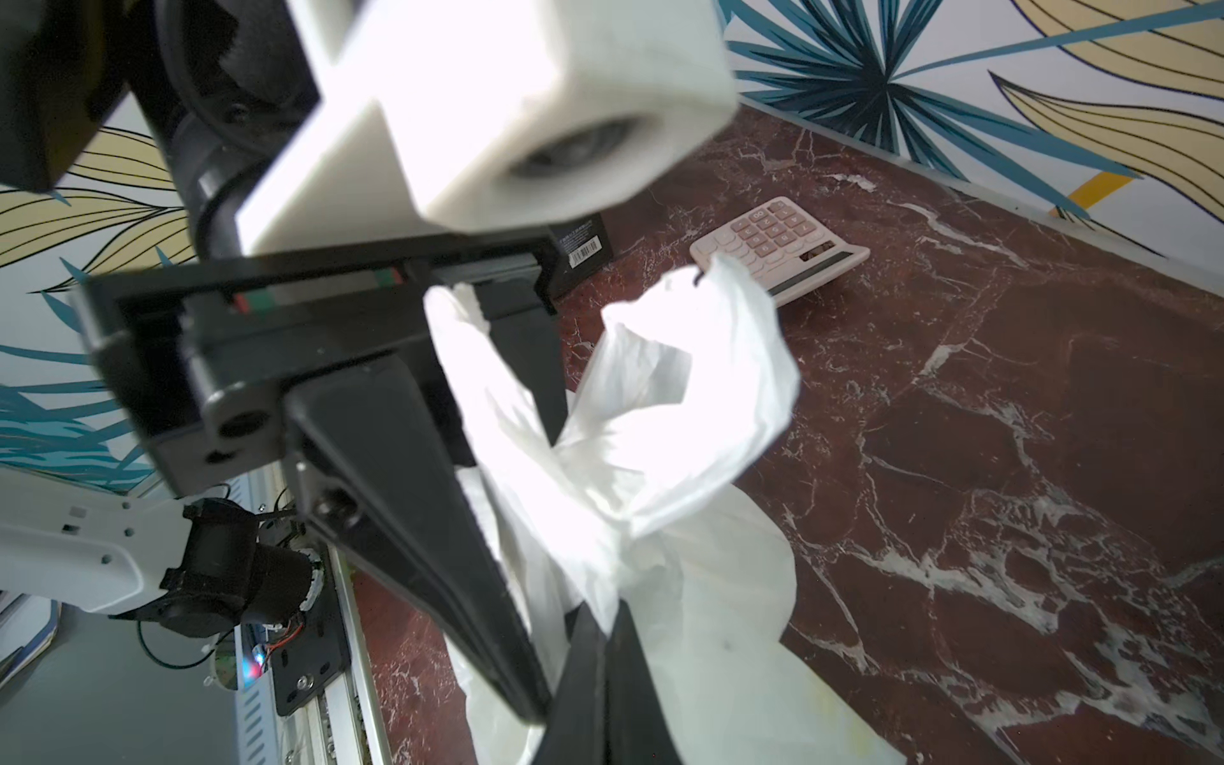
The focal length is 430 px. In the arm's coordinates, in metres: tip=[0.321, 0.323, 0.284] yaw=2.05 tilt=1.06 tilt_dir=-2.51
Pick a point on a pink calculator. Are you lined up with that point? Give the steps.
Pink calculator: at (783, 245)
Spot straight below the gripper: (701, 660)
Gap right in the picture ≈ 0.124 m
Gap up in the picture ≈ 0.334 m
Picture right, in the arm's axes = (cos(yaw), sin(yaw)) = (cos(2.05), sin(2.05)) = (-0.461, 0.887)
Picture up, in the arm's axes = (-sin(yaw), cos(yaw)) = (-0.887, -0.461)
Move = gap right × picture right + gap up × picture up = 0.124 × (-0.461, 0.887) + 0.334 × (-0.887, -0.461) = (-0.353, -0.044) m
Goal = tip + move = (0.321, 0.323) + (-0.353, -0.044) = (-0.032, 0.279) m
Distance to move = √((-0.353)² + (-0.044)²) = 0.356 m
Lined up (within 0.02 m)? 0.356 ≥ 0.02, so no
